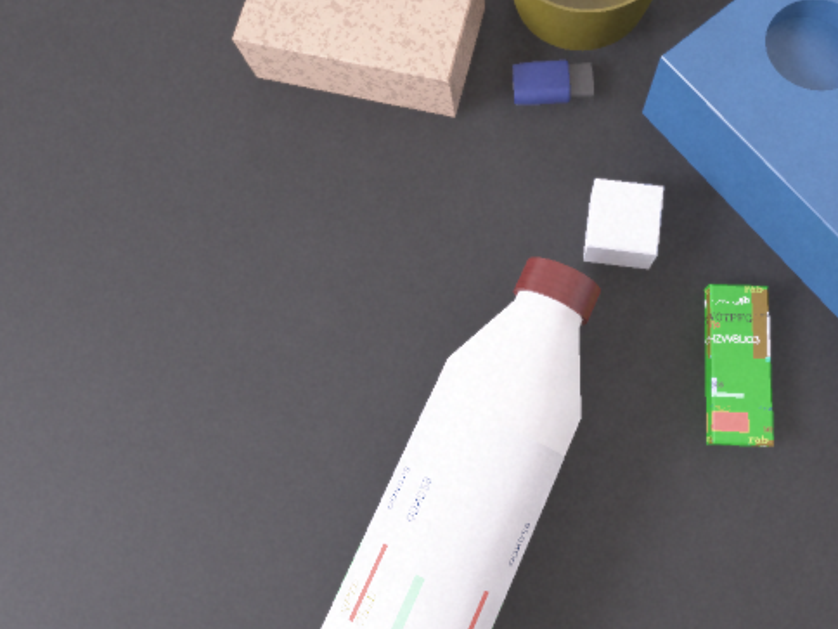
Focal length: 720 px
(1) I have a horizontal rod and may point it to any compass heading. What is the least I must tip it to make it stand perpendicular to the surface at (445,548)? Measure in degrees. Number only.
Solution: 85
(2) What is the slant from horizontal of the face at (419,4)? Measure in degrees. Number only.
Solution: 0
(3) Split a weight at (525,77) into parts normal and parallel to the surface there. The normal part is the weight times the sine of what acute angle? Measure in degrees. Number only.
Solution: 88
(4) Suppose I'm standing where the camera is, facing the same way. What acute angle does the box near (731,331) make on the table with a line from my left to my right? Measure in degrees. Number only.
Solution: 86
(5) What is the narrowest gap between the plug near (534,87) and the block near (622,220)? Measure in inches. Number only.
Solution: 1.7
